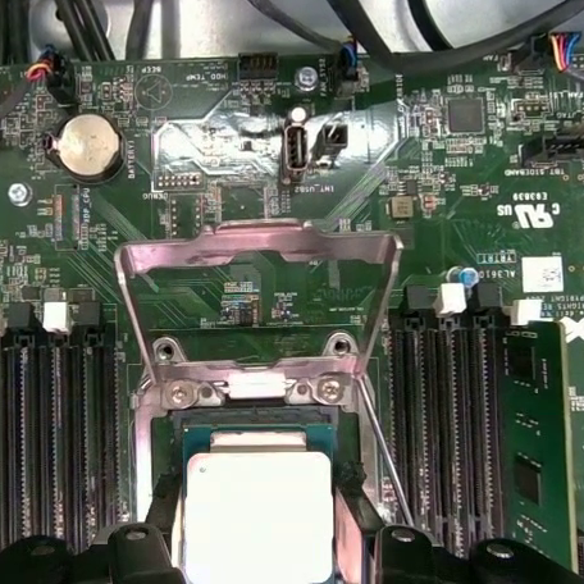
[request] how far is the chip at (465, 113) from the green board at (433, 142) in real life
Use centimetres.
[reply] 1.5 centimeters
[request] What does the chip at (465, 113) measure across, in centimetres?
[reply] 1.2 centimeters
